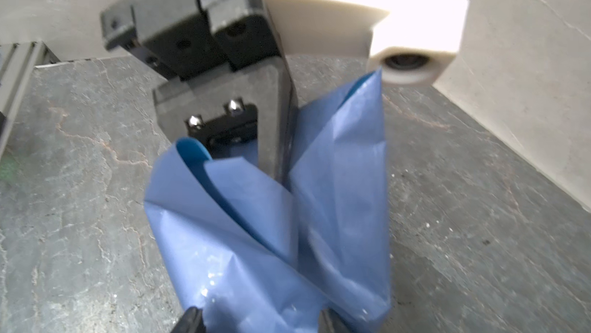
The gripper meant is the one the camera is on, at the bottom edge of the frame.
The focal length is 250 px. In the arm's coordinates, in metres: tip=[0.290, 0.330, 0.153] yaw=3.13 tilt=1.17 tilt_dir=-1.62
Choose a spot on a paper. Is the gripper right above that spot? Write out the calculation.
Paper: at (266, 262)
Going straight down, the gripper lands at: (264, 318)
Gap right in the image ≈ -0.001 m
Gap up in the image ≈ 0.013 m
Image right, in the arm's axes = (cos(yaw), sin(yaw)) = (cos(3.13), sin(3.13)) = (-1.000, 0.012)
Image up, in the arm's axes = (-sin(yaw), cos(yaw)) = (-0.012, -1.000)
Move = gap right × image right + gap up × image up = -0.001 × (-1.000, 0.012) + 0.013 × (-0.012, -1.000) = (0.001, -0.013) m
New position = tip + move = (0.290, 0.330) + (0.001, -0.013) = (0.291, 0.317) m
Distance to move = √(0.001² + (-0.013)²) = 0.013 m
Lined up (within 0.02 m)? 0.013 < 0.02, so yes
